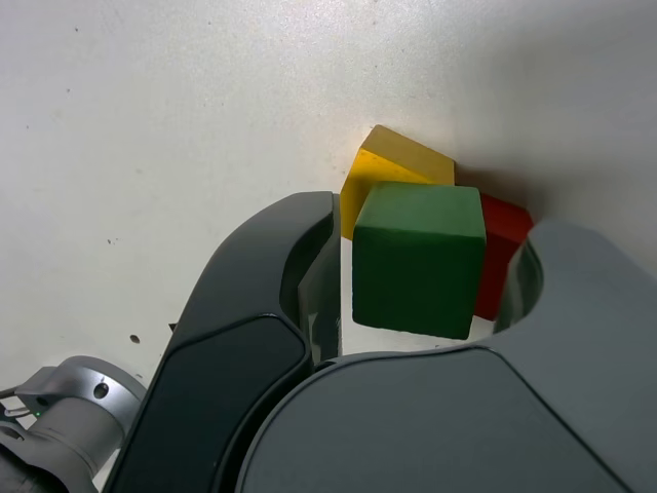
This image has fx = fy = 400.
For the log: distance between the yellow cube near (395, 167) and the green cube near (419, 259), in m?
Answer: About 0.044 m apart.
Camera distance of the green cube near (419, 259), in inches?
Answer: Its depth is about 4.7 in.
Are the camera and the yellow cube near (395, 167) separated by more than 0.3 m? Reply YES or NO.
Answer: NO.
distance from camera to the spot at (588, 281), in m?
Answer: The depth is 0.073 m.
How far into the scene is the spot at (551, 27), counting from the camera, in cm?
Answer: The spot at (551, 27) sits about 14.7 cm away.
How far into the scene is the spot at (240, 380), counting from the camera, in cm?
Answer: That's 6.5 cm.
